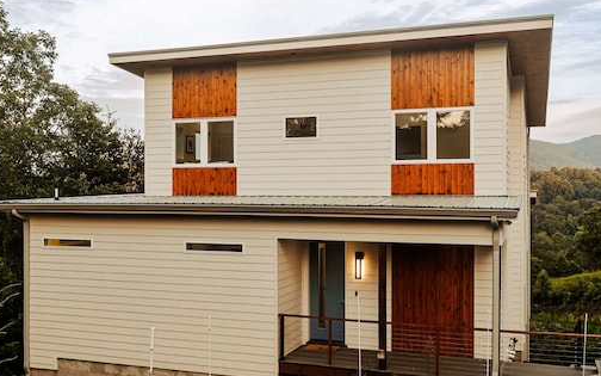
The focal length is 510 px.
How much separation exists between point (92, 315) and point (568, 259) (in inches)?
1120

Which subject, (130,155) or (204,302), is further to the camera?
(130,155)

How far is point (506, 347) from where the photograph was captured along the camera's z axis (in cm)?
898

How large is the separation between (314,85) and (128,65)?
396 cm

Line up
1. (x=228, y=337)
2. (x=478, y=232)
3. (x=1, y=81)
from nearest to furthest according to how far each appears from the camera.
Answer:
(x=478, y=232) < (x=228, y=337) < (x=1, y=81)

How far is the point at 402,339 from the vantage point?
8.97 m

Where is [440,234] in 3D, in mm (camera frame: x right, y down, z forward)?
(2066, 685, 7374)

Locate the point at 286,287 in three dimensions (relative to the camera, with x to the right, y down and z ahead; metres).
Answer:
(-0.23, 1.70, 8.71)

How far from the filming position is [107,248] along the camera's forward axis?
9.32 metres

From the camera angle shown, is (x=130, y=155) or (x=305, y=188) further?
(x=130, y=155)

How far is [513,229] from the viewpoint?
1040 cm

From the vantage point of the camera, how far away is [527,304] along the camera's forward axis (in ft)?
44.6

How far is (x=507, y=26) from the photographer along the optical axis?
814 cm

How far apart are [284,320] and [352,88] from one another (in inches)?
171

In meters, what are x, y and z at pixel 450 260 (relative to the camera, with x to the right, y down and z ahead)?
(2.63, 1.28, 8.77)

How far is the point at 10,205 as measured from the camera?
9.40 m

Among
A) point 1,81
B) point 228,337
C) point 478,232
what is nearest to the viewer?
point 478,232

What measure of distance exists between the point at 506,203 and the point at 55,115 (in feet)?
56.2

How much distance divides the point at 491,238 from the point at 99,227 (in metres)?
6.75

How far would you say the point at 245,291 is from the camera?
8.47 meters

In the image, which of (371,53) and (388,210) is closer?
(388,210)

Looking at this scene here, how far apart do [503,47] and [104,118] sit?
54.7 feet

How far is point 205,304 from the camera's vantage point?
28.4 ft
